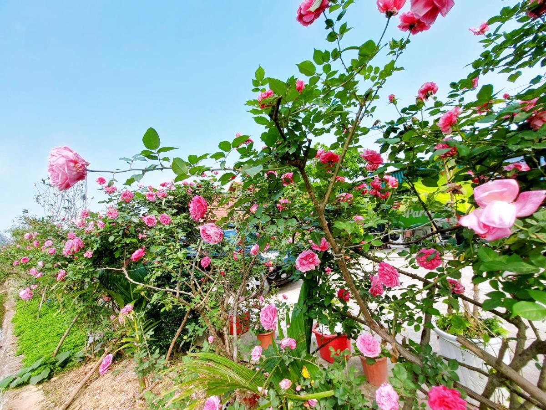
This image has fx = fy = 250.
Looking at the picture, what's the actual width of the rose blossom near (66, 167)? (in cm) 9.4 centimetres
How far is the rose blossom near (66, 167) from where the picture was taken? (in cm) 56.5 centimetres
